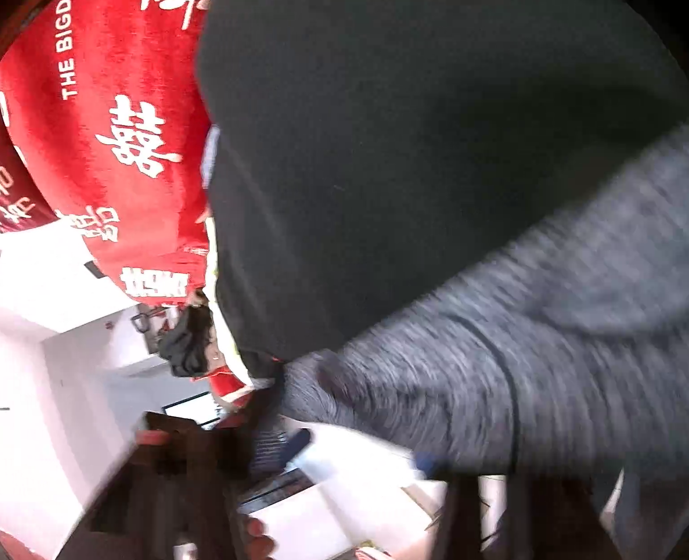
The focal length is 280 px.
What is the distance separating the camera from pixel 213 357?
1.220 metres

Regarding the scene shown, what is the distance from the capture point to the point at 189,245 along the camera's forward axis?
0.776m

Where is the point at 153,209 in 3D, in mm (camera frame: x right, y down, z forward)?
(-471, -183, 555)

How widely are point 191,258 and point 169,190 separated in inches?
17.10

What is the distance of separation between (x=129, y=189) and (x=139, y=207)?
0.070 meters

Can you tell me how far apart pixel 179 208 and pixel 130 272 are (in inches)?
23.91

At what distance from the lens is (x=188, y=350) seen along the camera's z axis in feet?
3.861

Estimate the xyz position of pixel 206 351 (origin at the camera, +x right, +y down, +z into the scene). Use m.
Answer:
(-0.677, 0.342, 1.210)

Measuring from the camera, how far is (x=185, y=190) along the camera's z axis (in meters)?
0.511

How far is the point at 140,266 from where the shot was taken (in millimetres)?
871

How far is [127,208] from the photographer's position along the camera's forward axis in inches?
21.35

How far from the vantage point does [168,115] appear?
319 millimetres

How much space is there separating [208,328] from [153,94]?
3.749 ft

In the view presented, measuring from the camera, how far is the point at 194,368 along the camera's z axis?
121.4 cm

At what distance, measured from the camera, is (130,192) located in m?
0.484

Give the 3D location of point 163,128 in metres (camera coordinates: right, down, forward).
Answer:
(-0.300, -0.260, 0.339)
